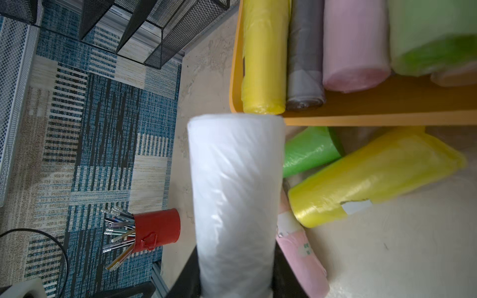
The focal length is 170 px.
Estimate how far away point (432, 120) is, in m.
0.106
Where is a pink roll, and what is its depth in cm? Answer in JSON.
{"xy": [356, 68], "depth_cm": 13.3}
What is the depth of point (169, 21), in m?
0.481
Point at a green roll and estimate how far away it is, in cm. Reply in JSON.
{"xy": [313, 148], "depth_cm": 19.5}
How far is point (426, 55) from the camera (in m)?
0.107
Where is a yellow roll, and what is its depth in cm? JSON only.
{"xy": [265, 14], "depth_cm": 16.5}
